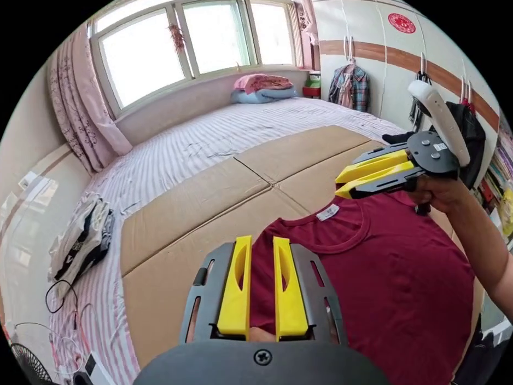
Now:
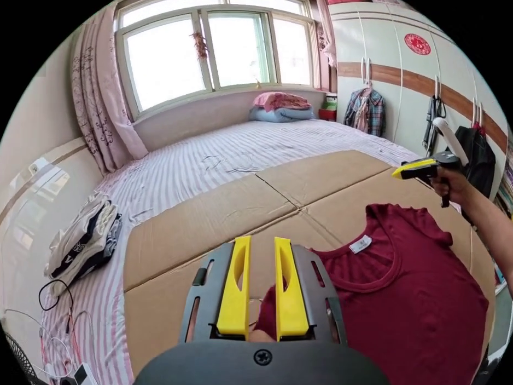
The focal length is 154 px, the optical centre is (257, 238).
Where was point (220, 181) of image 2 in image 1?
[201, 167]
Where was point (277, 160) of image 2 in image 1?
[256, 140]
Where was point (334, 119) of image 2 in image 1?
[319, 96]
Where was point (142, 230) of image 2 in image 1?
[133, 220]
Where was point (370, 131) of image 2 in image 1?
[355, 106]
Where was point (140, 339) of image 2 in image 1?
[139, 313]
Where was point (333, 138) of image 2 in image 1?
[314, 115]
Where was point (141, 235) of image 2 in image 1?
[134, 224]
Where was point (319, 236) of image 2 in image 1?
[289, 208]
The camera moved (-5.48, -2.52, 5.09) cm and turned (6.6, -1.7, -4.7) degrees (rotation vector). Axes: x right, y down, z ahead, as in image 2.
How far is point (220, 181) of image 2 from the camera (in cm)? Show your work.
Match in image 1: (201, 167)
Lens distortion: too large to triangulate
Estimated depth: about 71.6 cm
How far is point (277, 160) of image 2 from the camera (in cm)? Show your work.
Match in image 1: (256, 140)
Lens distortion: too large to triangulate
Estimated depth: about 82.2 cm
